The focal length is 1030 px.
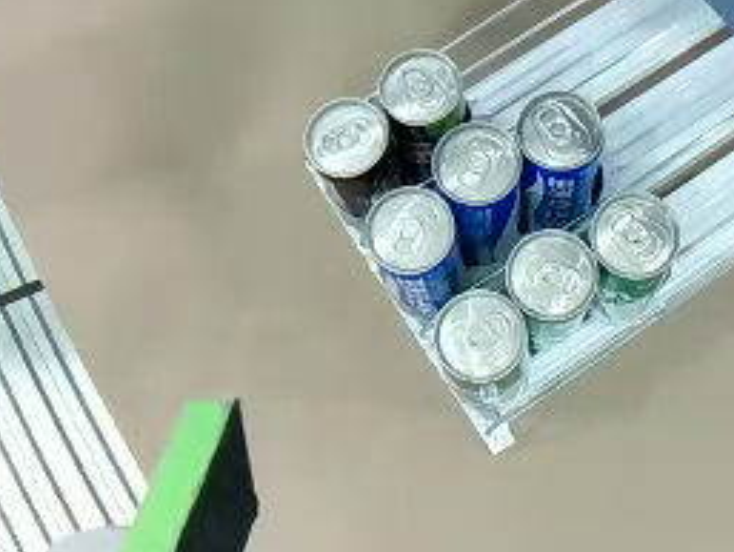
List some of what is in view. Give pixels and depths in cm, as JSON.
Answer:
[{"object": "dispenser", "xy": [721, 124], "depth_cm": 71.0}]

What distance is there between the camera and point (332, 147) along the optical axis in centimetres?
62.2

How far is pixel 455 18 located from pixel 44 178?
0.347 metres

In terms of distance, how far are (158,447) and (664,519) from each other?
0.351m

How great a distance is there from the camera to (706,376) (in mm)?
675

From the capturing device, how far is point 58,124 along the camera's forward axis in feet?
2.625

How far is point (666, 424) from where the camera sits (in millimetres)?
672

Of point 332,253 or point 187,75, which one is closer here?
point 332,253

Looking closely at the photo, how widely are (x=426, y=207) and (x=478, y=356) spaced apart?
90 mm

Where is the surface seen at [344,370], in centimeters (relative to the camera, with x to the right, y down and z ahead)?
(-1.7, 6.6, 71.7)

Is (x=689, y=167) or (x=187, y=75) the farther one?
(x=187, y=75)

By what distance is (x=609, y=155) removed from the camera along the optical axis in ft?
2.356

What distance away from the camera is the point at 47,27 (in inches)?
32.50

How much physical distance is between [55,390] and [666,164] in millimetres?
548

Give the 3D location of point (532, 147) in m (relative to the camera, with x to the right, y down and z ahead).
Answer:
(0.095, -0.074, 0.588)

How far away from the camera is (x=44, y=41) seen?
2.696 ft

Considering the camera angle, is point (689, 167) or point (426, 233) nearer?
point (426, 233)

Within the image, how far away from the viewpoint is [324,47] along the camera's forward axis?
2.558ft
